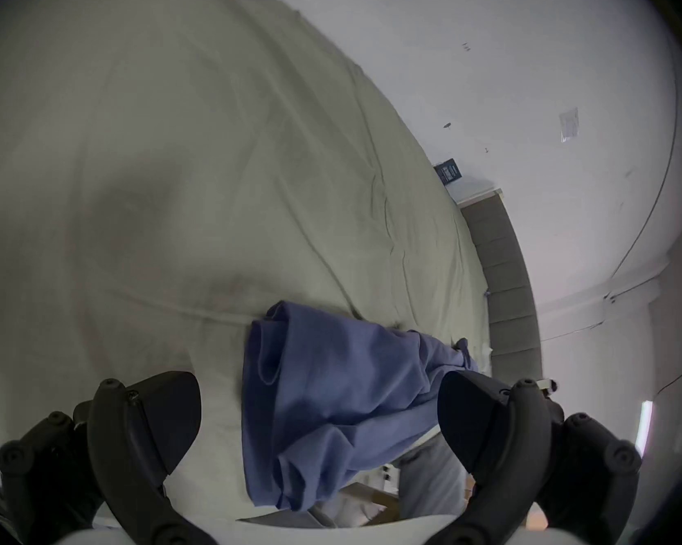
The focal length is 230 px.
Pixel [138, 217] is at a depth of 7.4 cm.
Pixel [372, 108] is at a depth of 38.1 cm.
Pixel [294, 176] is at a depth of 16.4 cm.
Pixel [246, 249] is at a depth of 12.1 cm.
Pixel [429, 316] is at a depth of 35.9 cm.
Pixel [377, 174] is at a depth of 29.7 cm.
